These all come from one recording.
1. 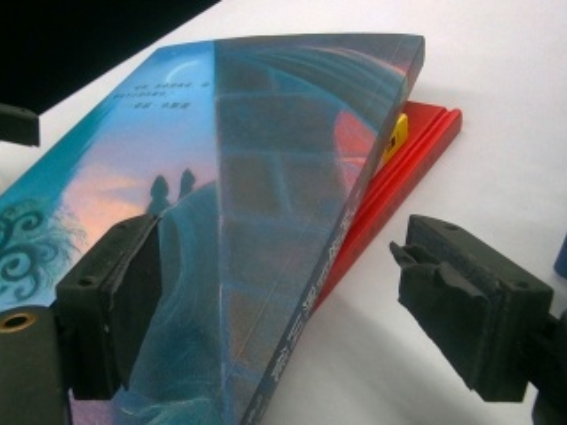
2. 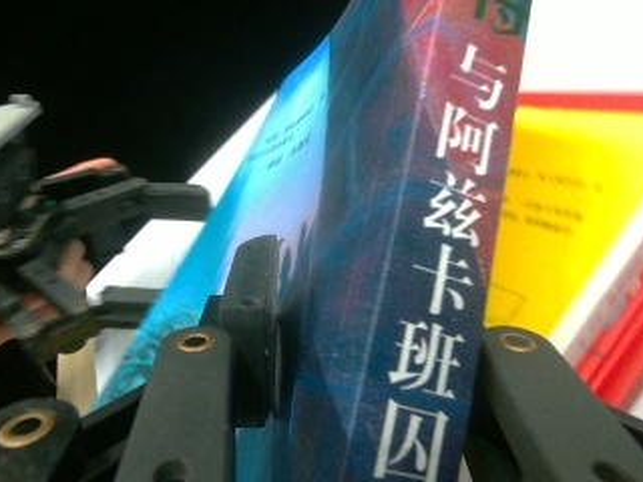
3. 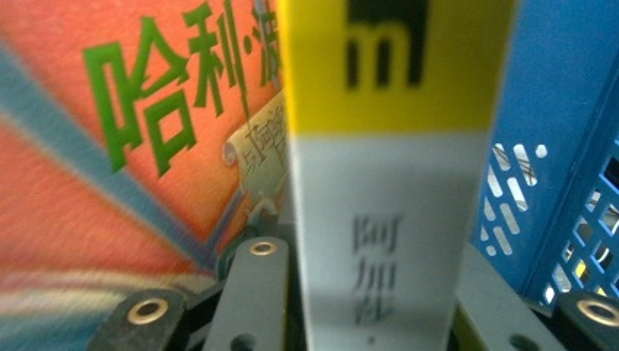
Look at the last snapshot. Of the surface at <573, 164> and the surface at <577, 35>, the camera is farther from the surface at <573, 164>.
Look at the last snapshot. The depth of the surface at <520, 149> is 18 cm.
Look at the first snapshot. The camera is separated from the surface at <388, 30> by 27 cm.
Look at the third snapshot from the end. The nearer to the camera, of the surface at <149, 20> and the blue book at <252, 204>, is the blue book at <252, 204>.
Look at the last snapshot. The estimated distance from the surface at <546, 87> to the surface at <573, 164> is 5 cm.
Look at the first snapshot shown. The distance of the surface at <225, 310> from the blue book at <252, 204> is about 4 cm.
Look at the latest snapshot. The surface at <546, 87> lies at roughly 16 cm from the camera.
